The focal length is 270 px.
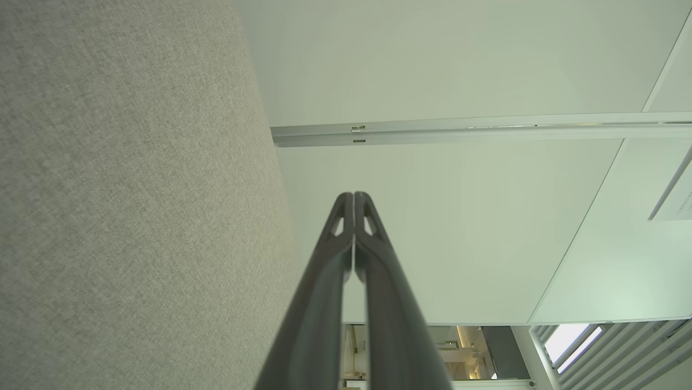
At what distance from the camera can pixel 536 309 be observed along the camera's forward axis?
1.28m

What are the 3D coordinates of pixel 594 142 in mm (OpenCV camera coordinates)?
(707, -149, 749)

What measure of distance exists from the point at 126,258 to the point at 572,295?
1.61m

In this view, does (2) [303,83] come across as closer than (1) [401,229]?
Yes

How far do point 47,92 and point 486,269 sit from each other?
4.150ft

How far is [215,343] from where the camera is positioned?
0.25m

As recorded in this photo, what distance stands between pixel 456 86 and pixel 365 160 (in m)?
0.31

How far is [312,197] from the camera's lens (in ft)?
3.00

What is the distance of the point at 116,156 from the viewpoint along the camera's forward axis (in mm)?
152

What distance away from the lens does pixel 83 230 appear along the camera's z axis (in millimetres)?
135

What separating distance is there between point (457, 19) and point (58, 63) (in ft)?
2.22

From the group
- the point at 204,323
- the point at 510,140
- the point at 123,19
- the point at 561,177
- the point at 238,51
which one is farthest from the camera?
the point at 561,177

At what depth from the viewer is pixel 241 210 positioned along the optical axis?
297mm

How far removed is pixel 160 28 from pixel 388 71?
0.56 meters

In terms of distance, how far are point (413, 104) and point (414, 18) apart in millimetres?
196

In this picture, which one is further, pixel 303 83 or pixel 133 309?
pixel 303 83

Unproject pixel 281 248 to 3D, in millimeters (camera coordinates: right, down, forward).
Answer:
(-101, 83, 428)

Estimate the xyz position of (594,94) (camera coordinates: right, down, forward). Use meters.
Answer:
(0.631, -0.256, 0.661)

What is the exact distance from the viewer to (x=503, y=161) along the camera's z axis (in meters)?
0.80

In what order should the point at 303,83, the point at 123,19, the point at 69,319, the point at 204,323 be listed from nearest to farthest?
the point at 69,319, the point at 123,19, the point at 204,323, the point at 303,83

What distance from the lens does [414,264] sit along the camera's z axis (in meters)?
1.10

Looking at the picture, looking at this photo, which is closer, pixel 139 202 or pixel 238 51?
pixel 139 202

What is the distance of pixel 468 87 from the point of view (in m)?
0.67
